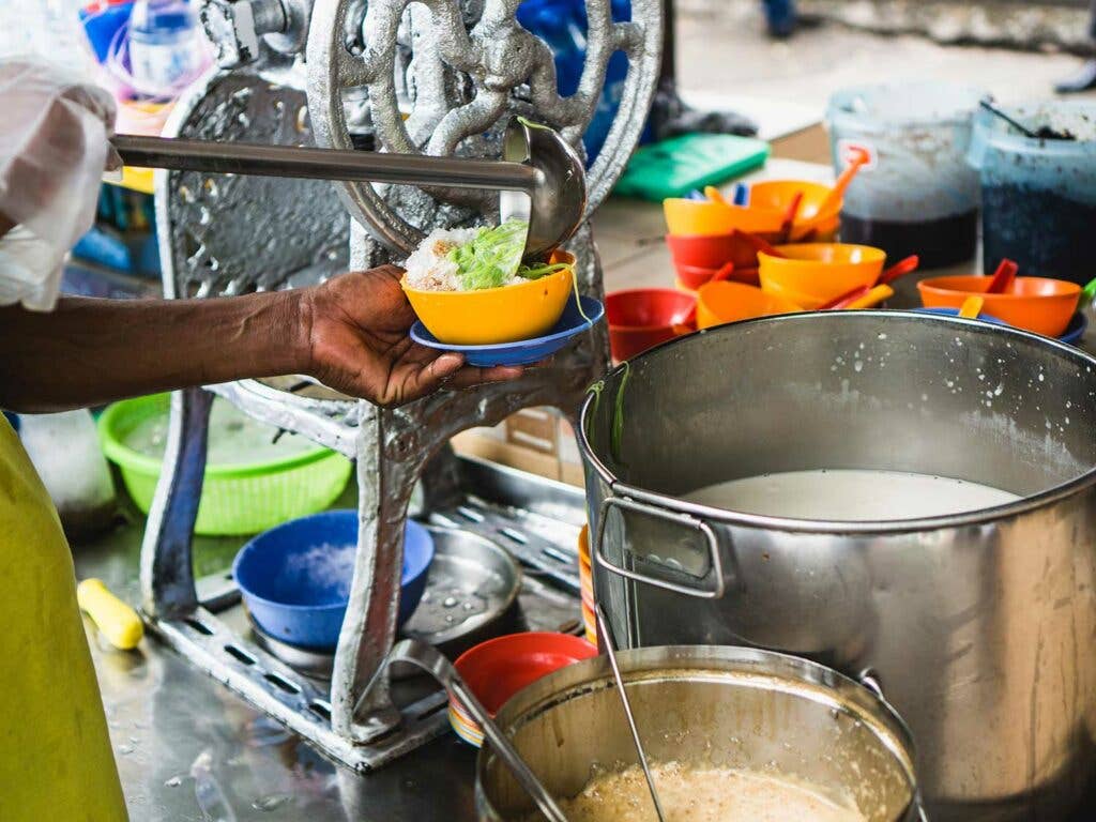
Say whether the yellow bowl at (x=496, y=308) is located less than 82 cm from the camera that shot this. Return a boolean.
False
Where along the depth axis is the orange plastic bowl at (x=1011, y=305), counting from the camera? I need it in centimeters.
168.0
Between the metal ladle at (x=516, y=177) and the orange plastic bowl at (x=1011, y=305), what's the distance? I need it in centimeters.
53.7
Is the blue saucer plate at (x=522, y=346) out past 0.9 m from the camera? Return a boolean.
True
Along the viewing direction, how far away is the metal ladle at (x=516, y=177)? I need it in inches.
53.6
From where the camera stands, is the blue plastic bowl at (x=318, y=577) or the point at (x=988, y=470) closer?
point at (x=988, y=470)
